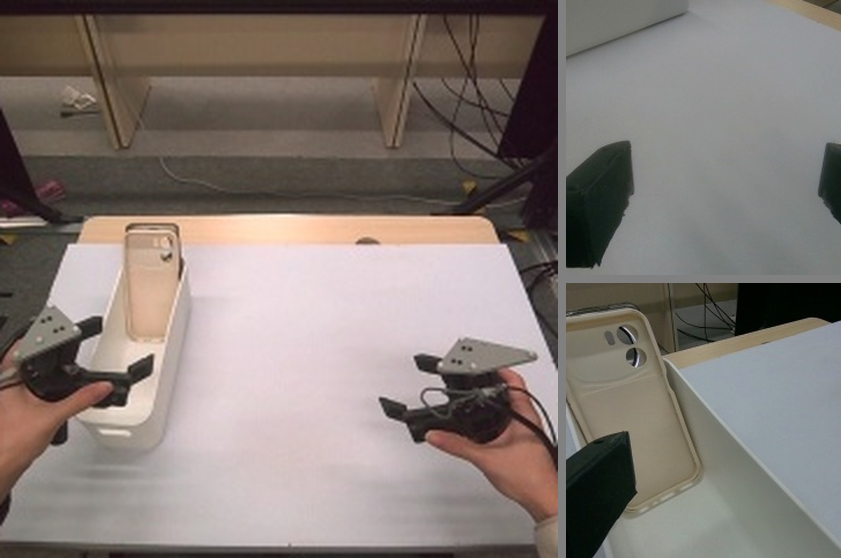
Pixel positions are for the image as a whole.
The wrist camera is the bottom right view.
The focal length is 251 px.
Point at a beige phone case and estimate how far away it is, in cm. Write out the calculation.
Location: (626, 399)
Edge pixels: (590, 312), (659, 501)
Size in pixels = √((659 − 590)² + (501 − 312)²) = 201 px
Physical size ≈ 17.2 cm
Distance = focal length × physical size ÷ size in pixels = 251 × 17.2 ÷ 201 = 21.5 cm
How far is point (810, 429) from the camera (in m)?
0.32
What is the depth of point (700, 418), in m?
0.21
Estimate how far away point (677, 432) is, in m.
0.24
